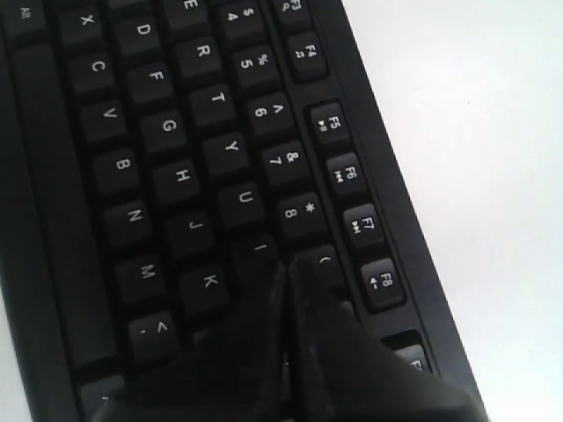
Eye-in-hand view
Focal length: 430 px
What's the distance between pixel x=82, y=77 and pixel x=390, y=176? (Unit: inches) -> 4.6 inches
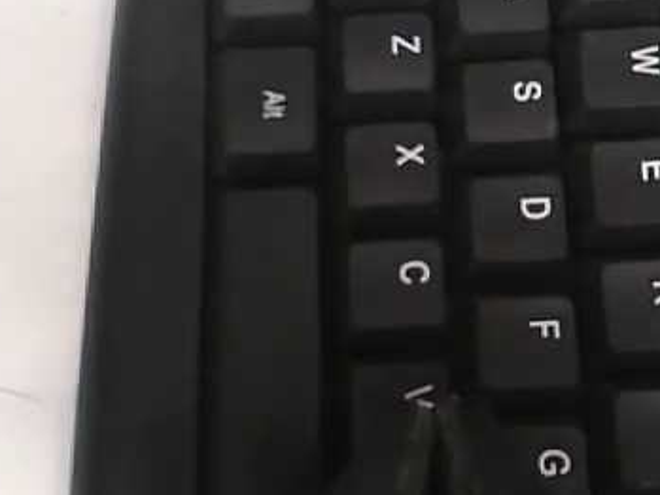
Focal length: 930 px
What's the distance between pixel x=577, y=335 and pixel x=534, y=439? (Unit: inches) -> 0.7 inches
